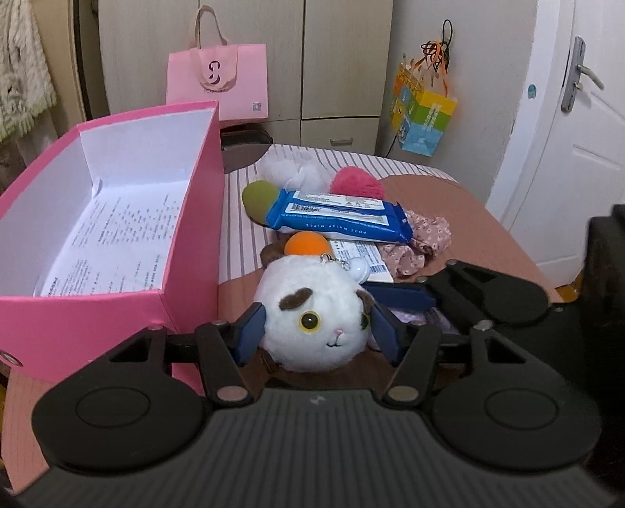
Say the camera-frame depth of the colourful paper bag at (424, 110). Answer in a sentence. The colourful paper bag at (424, 110) has a depth from the camera of 27.1 in.
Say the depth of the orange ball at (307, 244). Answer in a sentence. The orange ball at (307, 244) has a depth from the camera of 9.1 in.
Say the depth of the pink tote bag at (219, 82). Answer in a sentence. The pink tote bag at (219, 82) has a depth from the camera of 29.5 in.
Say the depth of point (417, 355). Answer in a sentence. Point (417, 355) has a depth from the camera of 3.1 in.
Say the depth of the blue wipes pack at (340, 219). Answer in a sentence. The blue wipes pack at (340, 219) has a depth from the camera of 9.7 in.
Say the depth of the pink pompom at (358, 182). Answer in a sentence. The pink pompom at (358, 182) has a depth from the camera of 12.5 in.
